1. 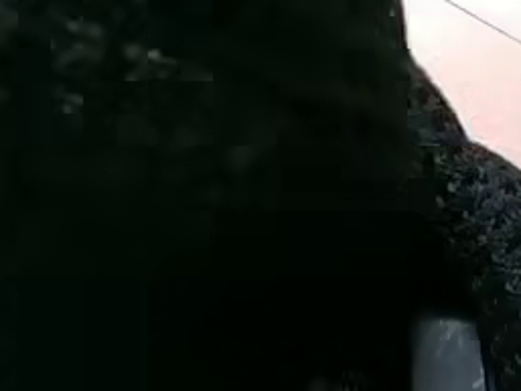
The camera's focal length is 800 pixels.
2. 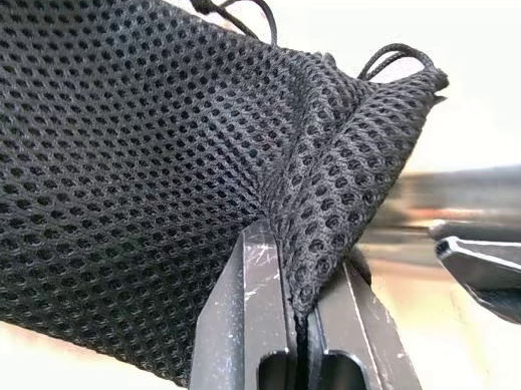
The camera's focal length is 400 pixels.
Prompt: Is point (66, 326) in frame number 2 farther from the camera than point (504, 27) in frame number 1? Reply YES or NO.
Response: NO

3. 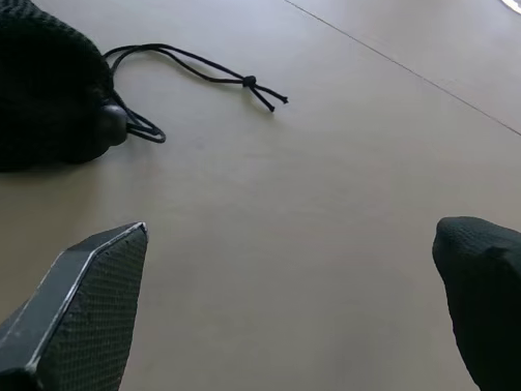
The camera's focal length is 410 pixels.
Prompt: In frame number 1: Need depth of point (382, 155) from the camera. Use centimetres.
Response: ~7 centimeters

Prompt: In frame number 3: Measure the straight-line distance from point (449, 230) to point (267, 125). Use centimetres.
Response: ~15 centimeters

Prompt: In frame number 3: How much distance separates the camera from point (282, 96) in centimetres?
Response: ~24 centimeters

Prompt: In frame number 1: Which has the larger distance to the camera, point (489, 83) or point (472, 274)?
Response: point (489, 83)

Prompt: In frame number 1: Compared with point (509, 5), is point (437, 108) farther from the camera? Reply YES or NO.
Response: NO

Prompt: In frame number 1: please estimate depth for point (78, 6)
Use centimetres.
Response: ~8 centimeters

